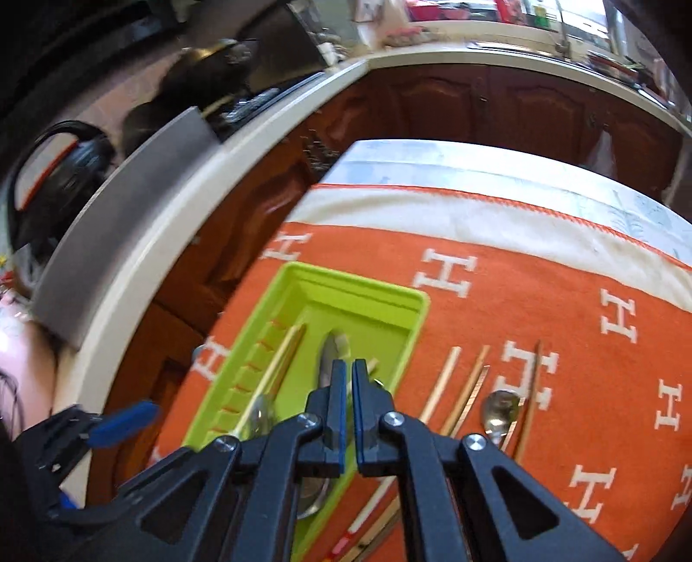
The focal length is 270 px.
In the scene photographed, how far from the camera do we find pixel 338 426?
7.7 centimetres

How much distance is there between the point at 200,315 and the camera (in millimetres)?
323

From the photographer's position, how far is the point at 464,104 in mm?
562

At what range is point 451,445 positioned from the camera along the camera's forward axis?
6.9 centimetres

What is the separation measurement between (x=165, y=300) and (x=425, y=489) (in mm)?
329

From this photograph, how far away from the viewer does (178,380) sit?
0.300 metres

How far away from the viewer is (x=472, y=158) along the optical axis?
29.3cm

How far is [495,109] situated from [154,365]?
0.960 metres

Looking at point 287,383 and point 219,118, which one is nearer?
point 287,383

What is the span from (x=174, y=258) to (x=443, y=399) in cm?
30.1

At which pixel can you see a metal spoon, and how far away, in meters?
[499,410], 0.140 meters

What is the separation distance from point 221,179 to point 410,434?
342 millimetres

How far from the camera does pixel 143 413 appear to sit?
4.93 inches

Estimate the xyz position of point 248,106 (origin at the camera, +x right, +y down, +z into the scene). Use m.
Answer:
(-0.224, -0.436, 0.458)

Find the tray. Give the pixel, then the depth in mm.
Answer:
[389, 298], 176 mm

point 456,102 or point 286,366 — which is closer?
point 286,366

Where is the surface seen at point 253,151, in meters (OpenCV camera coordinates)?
(-0.134, -0.210, 0.320)

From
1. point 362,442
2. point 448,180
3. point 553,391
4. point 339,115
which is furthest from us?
point 339,115

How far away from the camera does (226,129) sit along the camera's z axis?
0.375 metres
